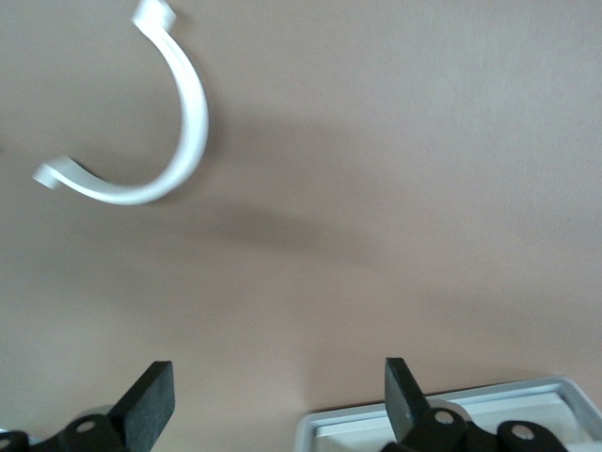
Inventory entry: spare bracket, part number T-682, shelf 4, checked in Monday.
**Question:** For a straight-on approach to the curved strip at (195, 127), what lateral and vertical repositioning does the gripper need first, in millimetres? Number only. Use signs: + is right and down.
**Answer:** (-80, -135)

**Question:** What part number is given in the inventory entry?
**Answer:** The part number is T-682.

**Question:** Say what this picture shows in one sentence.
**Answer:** The picture shows a white curved strip on a plain beige-grey surface, with two dark gripper fingers and part of a pale, grey-rimmed object at the bottom.

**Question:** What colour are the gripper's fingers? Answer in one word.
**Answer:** Black

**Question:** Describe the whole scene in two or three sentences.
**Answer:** A white C-shaped strip lies at the upper left of a plain beige-grey surface with soft shadows across it. Two dark gripper fingers reach in from the bottom edge. At the lower right, part of a pale object with a grey rim and rounded corners is visible behind one of the fingers.

